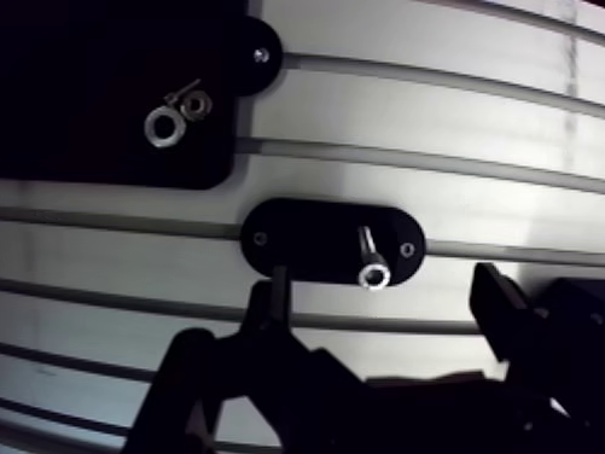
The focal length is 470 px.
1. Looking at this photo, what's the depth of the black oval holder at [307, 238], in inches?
10 in
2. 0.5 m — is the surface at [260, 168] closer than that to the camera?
yep
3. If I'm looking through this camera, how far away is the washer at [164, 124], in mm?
248 mm
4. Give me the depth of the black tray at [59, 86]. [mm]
242 mm
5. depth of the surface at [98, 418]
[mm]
286 mm
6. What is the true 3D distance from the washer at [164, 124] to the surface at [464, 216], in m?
0.18 m
